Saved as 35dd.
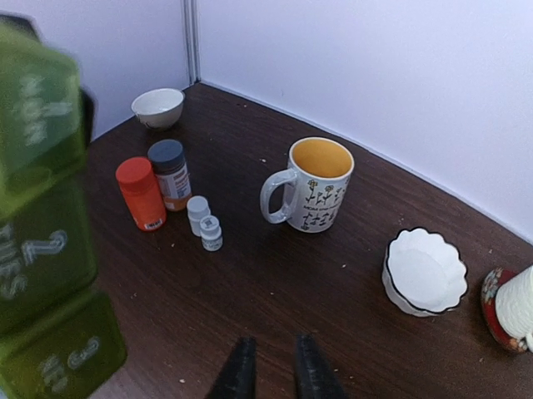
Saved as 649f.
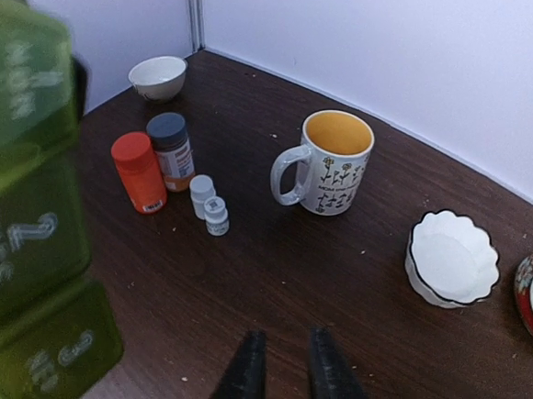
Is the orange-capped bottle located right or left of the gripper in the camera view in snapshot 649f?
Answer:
Left.
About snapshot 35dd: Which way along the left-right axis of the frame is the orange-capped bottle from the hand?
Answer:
Left.
